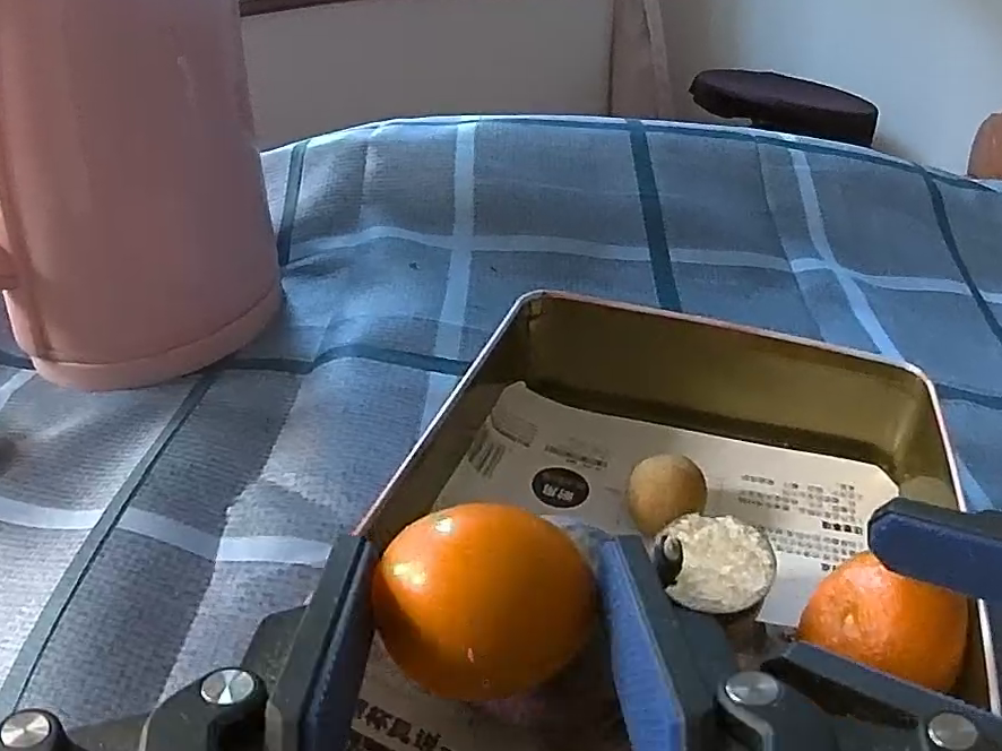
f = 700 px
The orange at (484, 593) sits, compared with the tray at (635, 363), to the left in the photo.
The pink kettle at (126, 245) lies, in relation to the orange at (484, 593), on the left side of it in the image.
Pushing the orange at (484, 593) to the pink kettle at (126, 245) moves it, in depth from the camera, farther
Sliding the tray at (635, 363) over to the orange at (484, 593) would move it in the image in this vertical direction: down.
